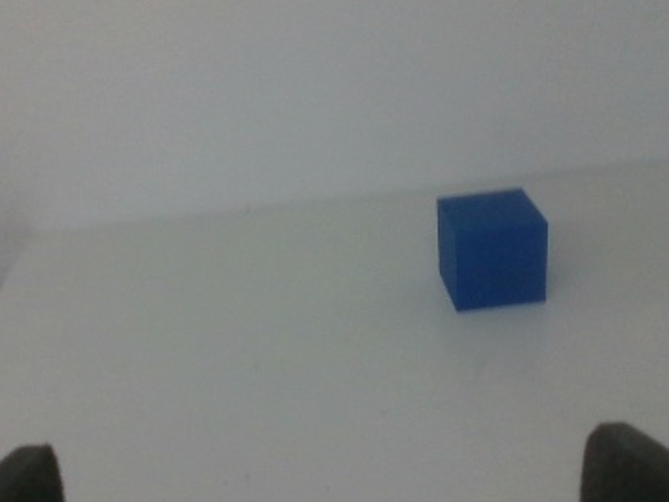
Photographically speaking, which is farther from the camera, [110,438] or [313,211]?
[313,211]

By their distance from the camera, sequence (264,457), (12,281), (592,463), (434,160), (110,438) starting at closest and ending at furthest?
(592,463)
(264,457)
(110,438)
(12,281)
(434,160)

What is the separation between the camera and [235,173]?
64.5 cm

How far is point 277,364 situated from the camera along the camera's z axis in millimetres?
470

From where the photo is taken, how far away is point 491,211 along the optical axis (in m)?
0.49

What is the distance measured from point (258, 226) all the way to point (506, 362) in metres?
0.25

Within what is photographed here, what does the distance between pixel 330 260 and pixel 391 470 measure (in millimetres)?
217

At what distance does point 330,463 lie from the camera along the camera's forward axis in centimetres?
39.1

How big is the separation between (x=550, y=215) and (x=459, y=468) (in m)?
0.27

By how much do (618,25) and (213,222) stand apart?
32.3 cm

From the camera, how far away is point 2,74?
1.984 feet

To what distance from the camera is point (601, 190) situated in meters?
0.63

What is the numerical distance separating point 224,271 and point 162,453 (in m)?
0.19

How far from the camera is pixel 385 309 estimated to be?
510 mm

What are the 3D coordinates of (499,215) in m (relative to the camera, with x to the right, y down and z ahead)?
(0.092, -0.020, 0.484)

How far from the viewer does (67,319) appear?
0.54 meters

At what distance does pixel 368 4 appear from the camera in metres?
0.59

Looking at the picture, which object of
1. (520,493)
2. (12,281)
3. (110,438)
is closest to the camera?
(520,493)

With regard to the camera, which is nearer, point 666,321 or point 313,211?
point 666,321

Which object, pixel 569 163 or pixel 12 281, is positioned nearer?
pixel 12 281

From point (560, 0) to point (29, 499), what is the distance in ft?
1.87

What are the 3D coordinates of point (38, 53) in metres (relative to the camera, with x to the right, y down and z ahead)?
(-0.206, -0.137, 0.599)

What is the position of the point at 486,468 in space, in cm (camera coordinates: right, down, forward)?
(6.7, 9.6, 37.7)
